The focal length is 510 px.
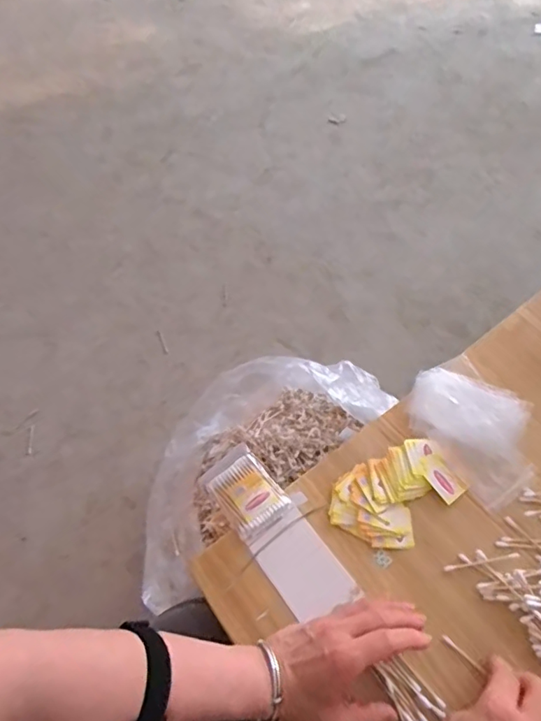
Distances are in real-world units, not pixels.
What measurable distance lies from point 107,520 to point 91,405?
27.1 centimetres

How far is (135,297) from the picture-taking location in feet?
4.545

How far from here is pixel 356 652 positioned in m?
0.396

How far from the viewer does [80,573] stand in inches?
38.82

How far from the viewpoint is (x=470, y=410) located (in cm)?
54.6

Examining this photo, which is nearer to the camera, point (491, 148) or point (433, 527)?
point (433, 527)

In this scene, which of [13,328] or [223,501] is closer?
[223,501]

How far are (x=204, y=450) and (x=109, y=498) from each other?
10.67 inches

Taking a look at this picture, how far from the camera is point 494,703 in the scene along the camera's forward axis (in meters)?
0.363

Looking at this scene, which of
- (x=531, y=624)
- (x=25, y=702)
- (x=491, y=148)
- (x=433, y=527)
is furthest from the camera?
(x=491, y=148)

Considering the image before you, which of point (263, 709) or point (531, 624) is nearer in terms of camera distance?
point (263, 709)

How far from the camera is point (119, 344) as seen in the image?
4.317 feet

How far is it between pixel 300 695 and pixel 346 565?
0.394ft

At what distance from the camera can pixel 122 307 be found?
1.376 meters

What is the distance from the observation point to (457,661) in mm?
435

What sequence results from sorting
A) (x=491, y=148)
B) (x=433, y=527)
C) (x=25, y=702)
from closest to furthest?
(x=25, y=702)
(x=433, y=527)
(x=491, y=148)

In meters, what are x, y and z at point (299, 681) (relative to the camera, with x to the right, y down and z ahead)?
(0.022, 0.247, 0.398)

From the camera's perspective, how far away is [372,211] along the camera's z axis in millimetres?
1589

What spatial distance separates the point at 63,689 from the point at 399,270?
4.005ft

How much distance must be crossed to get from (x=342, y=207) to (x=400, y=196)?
193mm

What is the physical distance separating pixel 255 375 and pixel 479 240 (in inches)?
29.51

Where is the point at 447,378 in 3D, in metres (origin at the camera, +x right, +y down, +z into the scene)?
(0.197, 0.019, 0.563)

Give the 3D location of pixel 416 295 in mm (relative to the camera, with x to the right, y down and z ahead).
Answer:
(373, -166, 1289)
